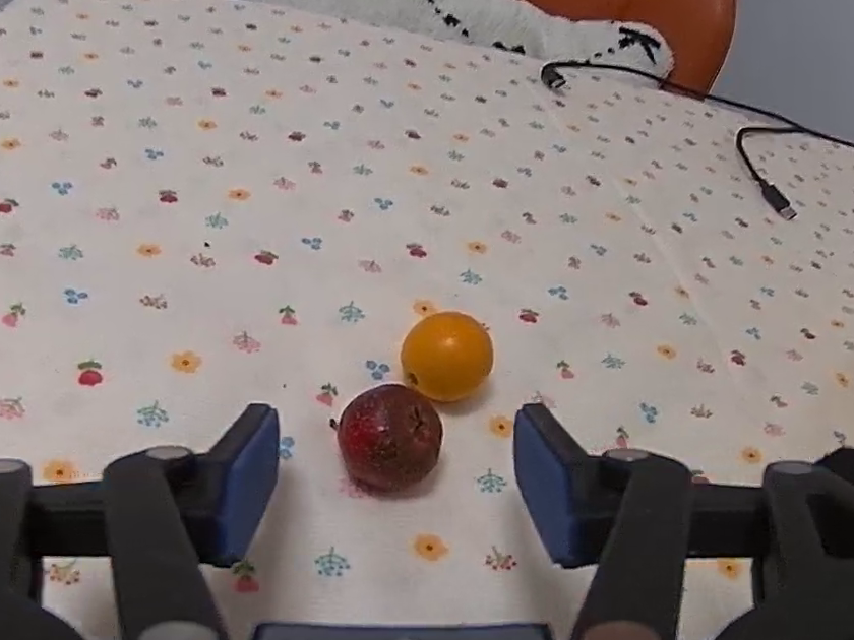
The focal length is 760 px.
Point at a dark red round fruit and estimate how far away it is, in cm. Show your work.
Position in the image: (387, 432)
Opposite edges: (342, 456), (439, 418)
Span in pixels = √((439 - 342)² + (456 - 418)²) = 104 px
True span ≈ 2.5 cm
Depth = focal length · true span / span in pixels = 760 · 2.5 / 104 = 18.3 cm
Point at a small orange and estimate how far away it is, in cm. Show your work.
Position in the image: (444, 349)
Opposite edges: (409, 331), (484, 379)
Span in pixels = √((484 - 409)² + (379 - 331)²) = 89 px
True span ≈ 2.5 cm
Depth = focal length · true span / span in pixels = 760 · 2.5 / 89 = 21.3 cm
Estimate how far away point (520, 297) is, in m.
0.264
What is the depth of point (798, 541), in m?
0.075
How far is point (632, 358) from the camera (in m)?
0.253
